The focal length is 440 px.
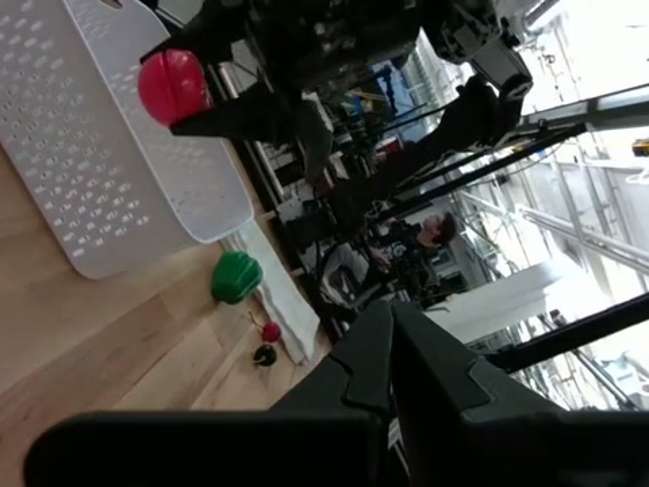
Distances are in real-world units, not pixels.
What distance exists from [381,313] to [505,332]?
16.841 ft

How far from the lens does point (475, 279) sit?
465.1 centimetres

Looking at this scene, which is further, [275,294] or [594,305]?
[594,305]

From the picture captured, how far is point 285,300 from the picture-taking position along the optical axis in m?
0.60

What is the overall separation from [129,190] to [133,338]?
0.11 meters

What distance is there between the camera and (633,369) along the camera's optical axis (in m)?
3.85

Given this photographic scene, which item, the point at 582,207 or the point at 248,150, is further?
the point at 582,207

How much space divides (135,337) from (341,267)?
510 millimetres

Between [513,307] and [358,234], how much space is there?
426.8 centimetres

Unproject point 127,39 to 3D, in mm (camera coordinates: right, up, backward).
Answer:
(-161, 167, -372)

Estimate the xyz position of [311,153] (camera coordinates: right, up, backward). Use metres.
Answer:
(-0.009, 0.072, -0.352)

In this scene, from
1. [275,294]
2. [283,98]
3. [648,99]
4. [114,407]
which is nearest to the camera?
[114,407]

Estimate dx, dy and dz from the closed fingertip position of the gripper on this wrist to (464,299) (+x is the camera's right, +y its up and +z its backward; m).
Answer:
(1.498, -0.586, -4.520)

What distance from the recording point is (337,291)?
31.55 inches

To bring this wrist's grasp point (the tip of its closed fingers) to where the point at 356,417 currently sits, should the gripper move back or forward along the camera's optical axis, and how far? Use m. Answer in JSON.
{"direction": "back", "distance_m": 0.074}

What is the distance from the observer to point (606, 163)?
3.61 meters

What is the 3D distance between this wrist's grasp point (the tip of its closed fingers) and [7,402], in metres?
0.21

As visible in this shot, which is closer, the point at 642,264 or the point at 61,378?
the point at 61,378

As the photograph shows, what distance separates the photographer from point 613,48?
9.346 ft

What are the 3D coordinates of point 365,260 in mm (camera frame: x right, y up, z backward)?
(76, -31, -791)

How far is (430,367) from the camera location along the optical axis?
70mm

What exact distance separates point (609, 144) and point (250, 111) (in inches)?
161.70

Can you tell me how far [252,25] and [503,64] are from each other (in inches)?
9.24

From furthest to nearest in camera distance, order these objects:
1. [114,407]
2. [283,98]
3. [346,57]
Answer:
[283,98], [346,57], [114,407]

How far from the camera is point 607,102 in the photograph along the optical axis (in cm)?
255.3

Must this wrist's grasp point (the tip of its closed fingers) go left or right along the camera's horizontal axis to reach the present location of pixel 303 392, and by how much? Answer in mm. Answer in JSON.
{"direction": "left", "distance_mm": 21}

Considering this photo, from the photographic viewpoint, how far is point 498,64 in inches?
15.94
